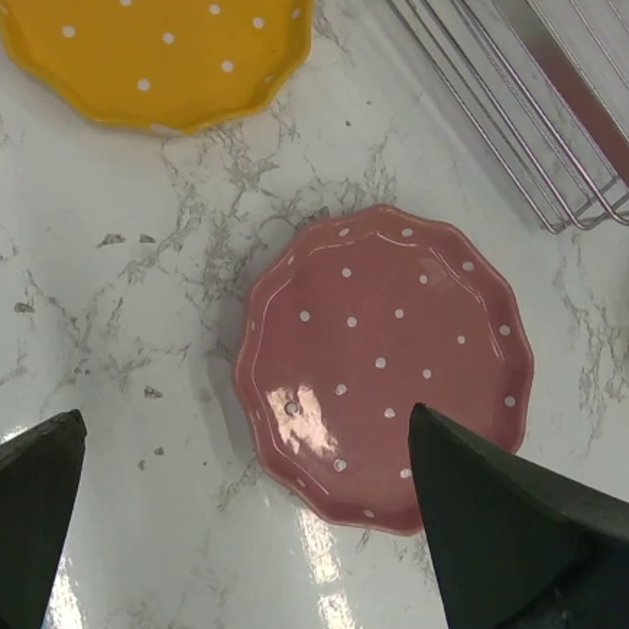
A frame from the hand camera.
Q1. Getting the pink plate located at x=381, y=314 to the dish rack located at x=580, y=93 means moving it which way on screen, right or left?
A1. right

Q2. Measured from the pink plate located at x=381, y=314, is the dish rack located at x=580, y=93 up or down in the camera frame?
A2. up

